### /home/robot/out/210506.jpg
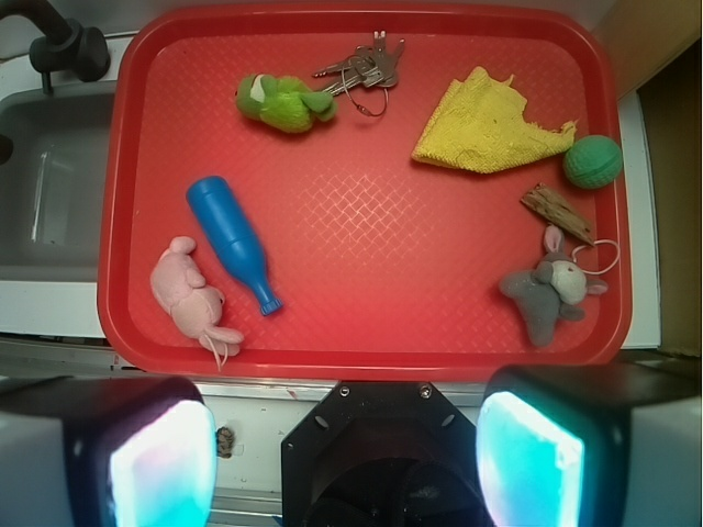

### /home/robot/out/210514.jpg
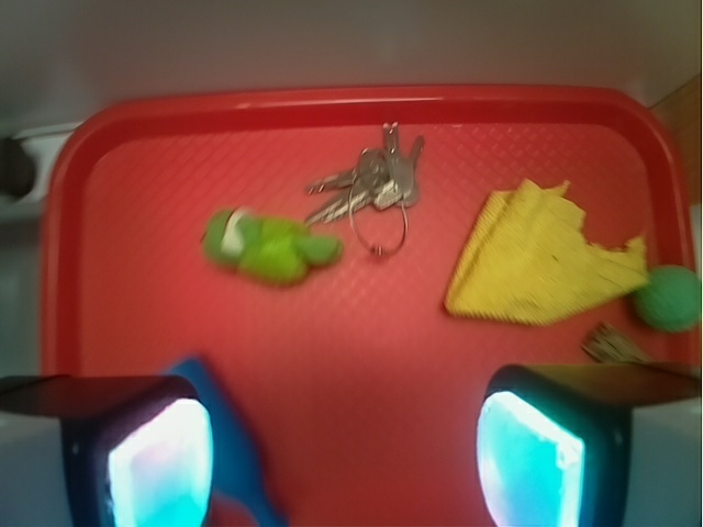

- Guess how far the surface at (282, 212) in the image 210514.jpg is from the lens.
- 23.5 cm.
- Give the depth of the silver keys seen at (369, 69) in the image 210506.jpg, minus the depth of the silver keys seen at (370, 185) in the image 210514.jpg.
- 6.5 cm.
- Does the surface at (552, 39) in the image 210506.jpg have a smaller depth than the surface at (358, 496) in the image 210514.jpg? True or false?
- False.
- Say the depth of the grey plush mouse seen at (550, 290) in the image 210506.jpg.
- 26.0 cm.
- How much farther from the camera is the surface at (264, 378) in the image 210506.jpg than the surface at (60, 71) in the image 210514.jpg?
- 7.9 cm.
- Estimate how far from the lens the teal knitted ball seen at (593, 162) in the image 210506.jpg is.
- 25.5 cm.
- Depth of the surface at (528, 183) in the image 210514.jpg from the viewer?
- 21.6 cm.
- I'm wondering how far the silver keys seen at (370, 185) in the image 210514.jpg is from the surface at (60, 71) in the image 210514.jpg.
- 20.6 cm.
